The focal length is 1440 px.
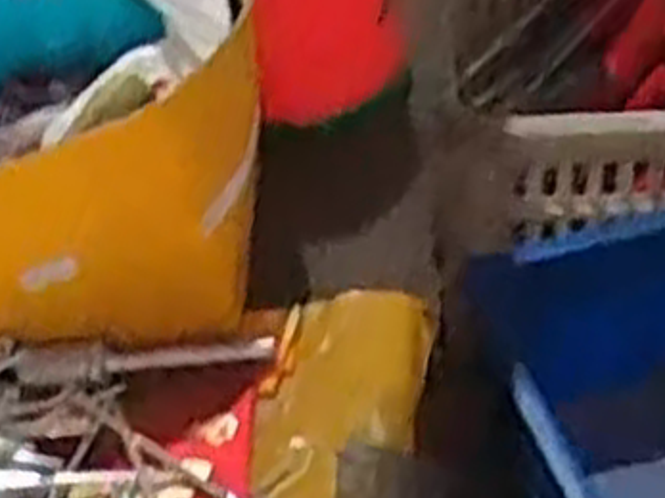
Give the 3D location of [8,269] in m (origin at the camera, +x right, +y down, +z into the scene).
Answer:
(-0.108, 0.007, 0.476)

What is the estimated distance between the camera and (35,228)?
0.465 m

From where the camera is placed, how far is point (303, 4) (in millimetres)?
566

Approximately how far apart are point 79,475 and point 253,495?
0.056m

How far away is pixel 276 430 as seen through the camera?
47.2 cm

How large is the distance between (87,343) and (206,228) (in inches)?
2.29

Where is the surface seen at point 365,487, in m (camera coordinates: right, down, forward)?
(0.009, 0.073, 0.450)

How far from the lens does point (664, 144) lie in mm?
1102

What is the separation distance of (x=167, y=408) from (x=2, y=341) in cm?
6.2

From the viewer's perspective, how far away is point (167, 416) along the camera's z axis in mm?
485

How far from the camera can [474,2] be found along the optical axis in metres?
1.699

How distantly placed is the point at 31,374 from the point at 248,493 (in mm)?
94

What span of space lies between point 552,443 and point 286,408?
41.2 centimetres

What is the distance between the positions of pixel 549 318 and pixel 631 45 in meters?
0.395

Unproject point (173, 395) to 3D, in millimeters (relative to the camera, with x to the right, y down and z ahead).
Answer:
(-54, 50, 491)

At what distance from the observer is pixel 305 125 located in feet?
1.994

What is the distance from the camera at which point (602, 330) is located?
3.498 ft

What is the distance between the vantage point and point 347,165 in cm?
61.8
